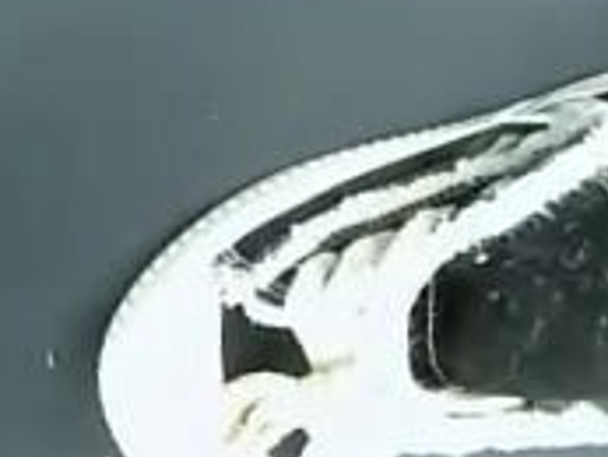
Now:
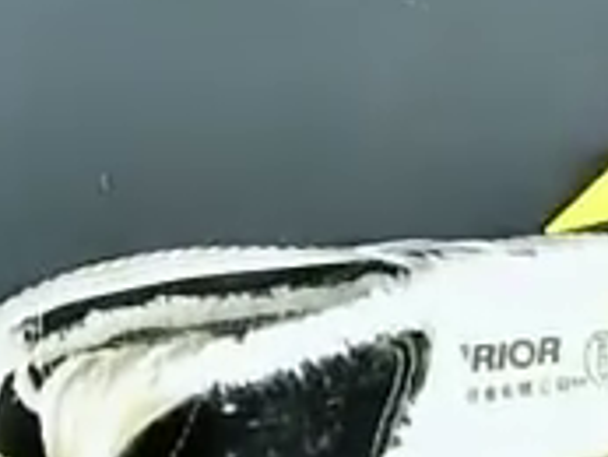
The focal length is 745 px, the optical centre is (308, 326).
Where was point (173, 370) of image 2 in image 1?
[439, 239]
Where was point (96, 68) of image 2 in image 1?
[188, 15]
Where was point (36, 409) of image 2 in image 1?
[284, 322]
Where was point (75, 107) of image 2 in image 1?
[177, 54]
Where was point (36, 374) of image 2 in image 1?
[267, 293]
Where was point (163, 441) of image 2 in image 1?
[424, 305]
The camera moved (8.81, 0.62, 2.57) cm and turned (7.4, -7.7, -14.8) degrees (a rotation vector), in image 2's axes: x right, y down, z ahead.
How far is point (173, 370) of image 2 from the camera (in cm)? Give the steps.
Same point in image 1: (439, 239)
Lens distortion: small
Corrected for the turn = (439, 239) rotated by (-7.4, 7.7, 14.8) degrees = (550, 384)
Disparity in x = 550 − 173 = 377 px
Pixels from centre = 550 − 308 = 242 px
Depth = (focal length × move right − pixels from centre × move ahead) / disparity = (745 × 8.81 − 242 × 2.57) / 377 = (6563.45 − 621.94) / 377 = 5941.51 / 377 = 15.8 cm
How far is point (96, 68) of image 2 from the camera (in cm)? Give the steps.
Same point in image 1: (188, 15)
Lens distortion: too large to triangulate
Depth by eye ≈ 23.5 cm
